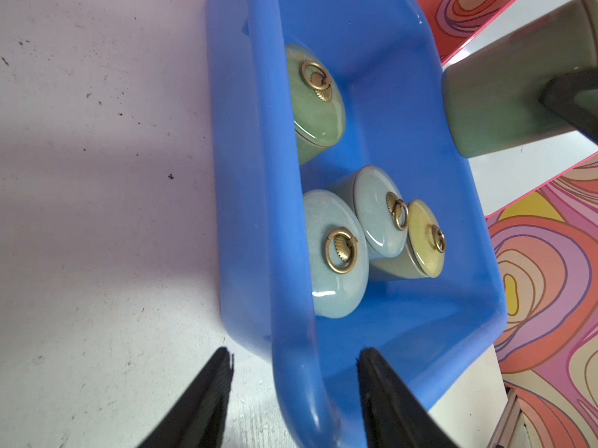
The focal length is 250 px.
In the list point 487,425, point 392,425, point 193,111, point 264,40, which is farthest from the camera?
point 487,425

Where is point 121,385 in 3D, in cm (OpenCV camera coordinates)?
(-10.6, 9.0, 14.9)

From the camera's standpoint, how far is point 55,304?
138 millimetres

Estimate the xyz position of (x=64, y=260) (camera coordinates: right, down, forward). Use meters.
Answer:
(-0.137, 0.020, 0.144)

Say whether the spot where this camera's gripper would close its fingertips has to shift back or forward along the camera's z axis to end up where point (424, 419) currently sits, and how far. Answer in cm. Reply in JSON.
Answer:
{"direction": "back", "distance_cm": 3.3}

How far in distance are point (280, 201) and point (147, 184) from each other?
135 mm

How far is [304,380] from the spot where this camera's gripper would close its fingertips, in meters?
0.010

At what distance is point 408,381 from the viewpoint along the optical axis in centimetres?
13.8

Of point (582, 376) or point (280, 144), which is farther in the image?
point (582, 376)

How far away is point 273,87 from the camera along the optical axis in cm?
11.0

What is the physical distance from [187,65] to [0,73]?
0.123 meters

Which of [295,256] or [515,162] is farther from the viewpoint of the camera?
[515,162]

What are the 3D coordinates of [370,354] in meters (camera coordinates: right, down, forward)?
(0.025, 0.043, 0.089)

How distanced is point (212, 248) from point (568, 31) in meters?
0.327

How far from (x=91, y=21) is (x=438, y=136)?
36.7 centimetres

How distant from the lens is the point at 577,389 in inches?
21.93

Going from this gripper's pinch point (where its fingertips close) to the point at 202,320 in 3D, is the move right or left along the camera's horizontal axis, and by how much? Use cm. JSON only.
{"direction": "left", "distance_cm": 7.1}

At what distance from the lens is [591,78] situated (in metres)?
0.179

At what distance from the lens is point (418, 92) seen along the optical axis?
34.9 centimetres

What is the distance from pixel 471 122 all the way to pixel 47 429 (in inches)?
16.11

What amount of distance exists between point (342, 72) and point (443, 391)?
39.5 cm

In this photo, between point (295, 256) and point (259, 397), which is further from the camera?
point (259, 397)

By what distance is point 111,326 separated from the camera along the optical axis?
0.152m

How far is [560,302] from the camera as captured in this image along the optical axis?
576 mm

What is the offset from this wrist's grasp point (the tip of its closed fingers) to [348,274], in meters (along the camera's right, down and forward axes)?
(0.033, -0.020, 0.061)

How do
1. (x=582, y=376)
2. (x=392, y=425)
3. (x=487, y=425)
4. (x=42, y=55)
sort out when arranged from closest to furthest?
(x=392, y=425)
(x=42, y=55)
(x=487, y=425)
(x=582, y=376)

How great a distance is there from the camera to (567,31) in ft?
0.658
